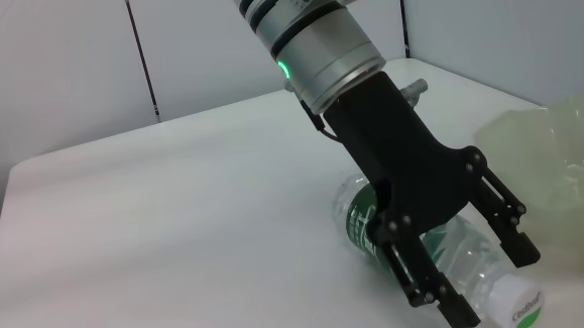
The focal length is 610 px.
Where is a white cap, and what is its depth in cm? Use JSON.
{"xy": [516, 299], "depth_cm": 35.4}
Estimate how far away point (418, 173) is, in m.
0.347
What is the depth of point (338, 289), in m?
0.454
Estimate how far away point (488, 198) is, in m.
0.366
